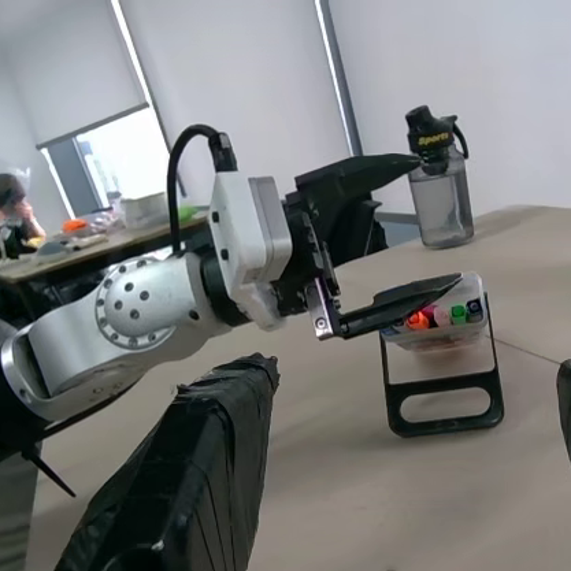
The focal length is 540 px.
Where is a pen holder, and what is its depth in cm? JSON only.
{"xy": [451, 348], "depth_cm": 36.6}
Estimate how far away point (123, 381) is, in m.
0.323
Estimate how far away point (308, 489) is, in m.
0.334
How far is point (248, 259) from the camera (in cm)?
25.1
